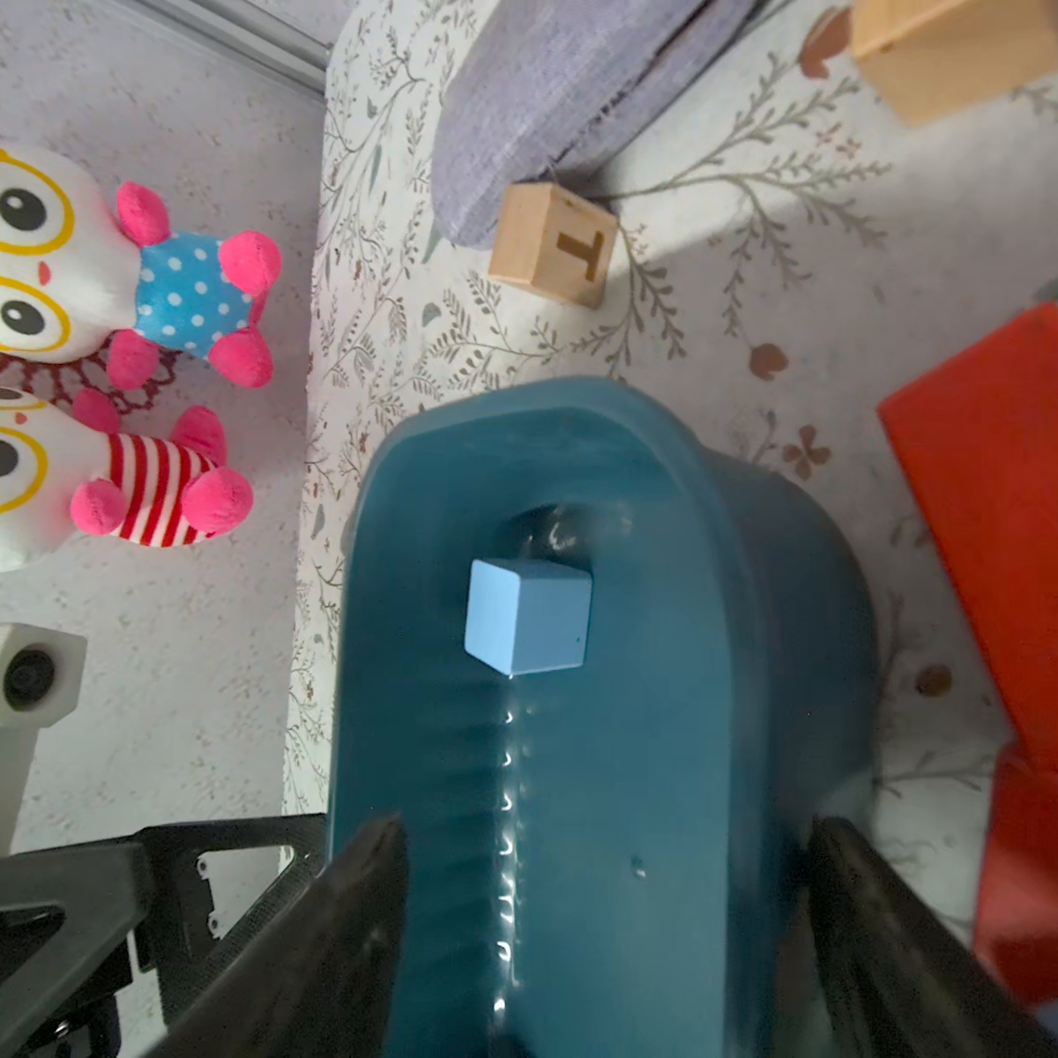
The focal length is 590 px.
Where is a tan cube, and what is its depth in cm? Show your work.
Location: (553, 251)
Edges: (497, 230), (611, 254)
Size in pixels = sqrt((611 - 497)^2 + (254 - 230)^2) = 116 px
Real size: about 4.0 cm
Depth = focal length * real size / size in pixels = 590 * 4.0 / 116 = 20.3 cm
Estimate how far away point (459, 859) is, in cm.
21.0
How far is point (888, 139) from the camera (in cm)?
13.7
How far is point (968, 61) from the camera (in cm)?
11.2
